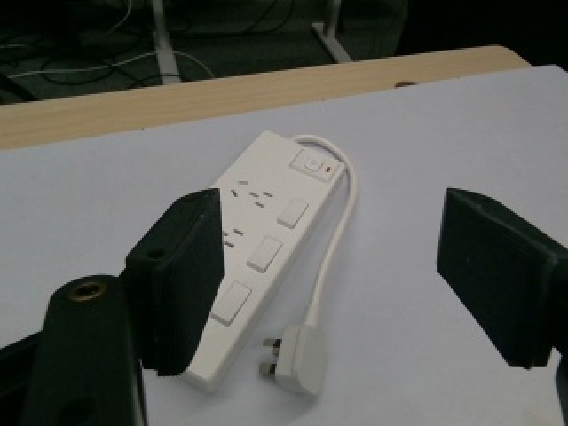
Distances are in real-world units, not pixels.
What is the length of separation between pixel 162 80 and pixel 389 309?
153.4 cm

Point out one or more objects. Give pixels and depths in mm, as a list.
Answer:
- three-pin plug [299, 361]: 223 mm
- larger switch [316, 164]: 338 mm

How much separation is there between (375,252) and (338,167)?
8.3 centimetres

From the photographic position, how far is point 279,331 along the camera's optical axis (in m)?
0.267

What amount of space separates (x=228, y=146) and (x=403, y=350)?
9.59 inches

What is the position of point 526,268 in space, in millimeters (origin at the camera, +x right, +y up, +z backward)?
(49, -11, -75)

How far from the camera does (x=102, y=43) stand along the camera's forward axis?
173.3 cm

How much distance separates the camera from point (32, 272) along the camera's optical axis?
11.25 inches

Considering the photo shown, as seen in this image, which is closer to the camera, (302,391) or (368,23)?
(302,391)

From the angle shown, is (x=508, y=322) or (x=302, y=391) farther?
(x=302, y=391)

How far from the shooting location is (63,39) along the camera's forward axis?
1.683 metres

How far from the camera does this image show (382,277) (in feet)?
0.980

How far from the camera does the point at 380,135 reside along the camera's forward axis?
40.8cm

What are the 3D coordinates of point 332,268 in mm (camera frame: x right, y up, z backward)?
(39, -44, -300)

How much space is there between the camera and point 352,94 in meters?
0.450

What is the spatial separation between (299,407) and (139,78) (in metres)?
1.638

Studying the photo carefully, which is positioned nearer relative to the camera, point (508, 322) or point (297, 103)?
point (508, 322)

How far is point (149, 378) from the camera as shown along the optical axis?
0.802ft
